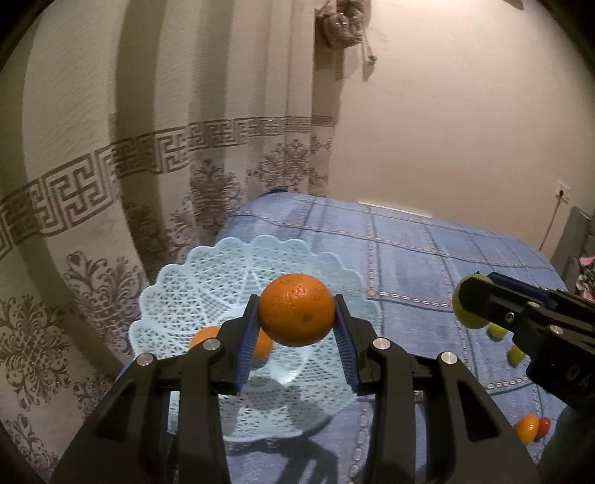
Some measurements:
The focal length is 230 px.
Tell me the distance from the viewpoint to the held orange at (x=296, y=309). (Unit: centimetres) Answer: 9.9 centimetres
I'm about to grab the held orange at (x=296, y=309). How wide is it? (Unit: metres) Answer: 0.036 metres
